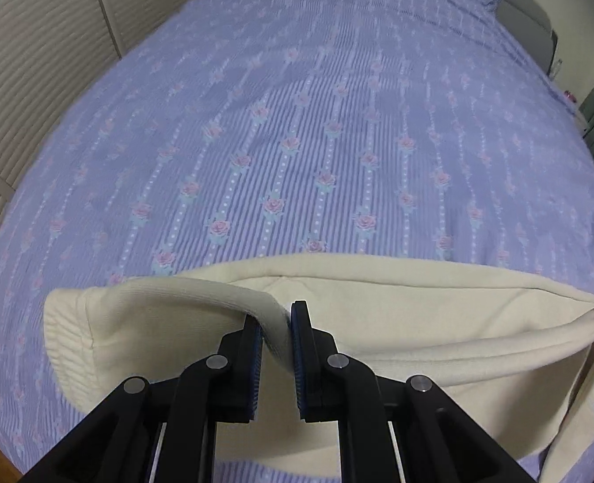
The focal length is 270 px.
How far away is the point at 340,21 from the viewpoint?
0.518 meters

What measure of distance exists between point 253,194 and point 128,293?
0.621 feet

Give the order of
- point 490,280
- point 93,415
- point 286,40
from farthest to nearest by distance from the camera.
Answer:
1. point 286,40
2. point 490,280
3. point 93,415

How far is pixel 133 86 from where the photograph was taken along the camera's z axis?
1.252 ft

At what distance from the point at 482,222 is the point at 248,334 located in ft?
1.126

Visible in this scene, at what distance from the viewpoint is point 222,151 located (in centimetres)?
31.7

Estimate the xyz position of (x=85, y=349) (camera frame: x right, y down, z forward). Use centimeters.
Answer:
(-15.9, 8.3, 14.8)

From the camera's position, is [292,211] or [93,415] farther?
[292,211]

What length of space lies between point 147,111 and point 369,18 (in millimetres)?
646

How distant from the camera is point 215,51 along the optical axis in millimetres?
423

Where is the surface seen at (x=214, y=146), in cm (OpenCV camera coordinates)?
(-10.3, -12.1, 31.9)

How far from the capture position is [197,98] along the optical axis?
0.356 m

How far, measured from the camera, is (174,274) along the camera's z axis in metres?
0.255

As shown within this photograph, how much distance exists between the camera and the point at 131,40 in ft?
3.110

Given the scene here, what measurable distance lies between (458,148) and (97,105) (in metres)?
0.634

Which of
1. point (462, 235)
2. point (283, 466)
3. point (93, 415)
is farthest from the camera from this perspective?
point (462, 235)

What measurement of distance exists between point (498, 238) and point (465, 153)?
14.3 cm

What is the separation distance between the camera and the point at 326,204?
29.7cm

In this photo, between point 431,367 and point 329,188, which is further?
point 329,188

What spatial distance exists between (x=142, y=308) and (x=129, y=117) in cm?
36.0

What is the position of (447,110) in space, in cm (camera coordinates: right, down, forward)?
(27.1, -22.9, 38.9)

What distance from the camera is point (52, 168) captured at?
0.997ft
